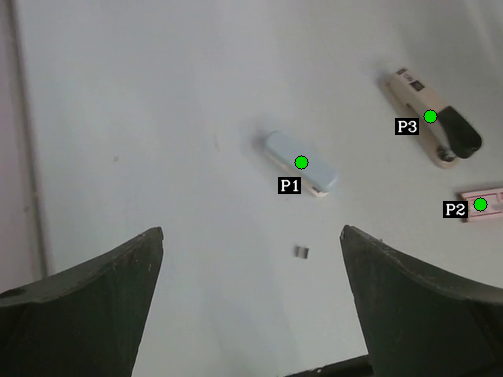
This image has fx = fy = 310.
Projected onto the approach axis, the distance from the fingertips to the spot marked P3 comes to 239 mm.
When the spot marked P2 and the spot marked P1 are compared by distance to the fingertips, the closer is the spot marked P1.
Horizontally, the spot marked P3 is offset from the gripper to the right.
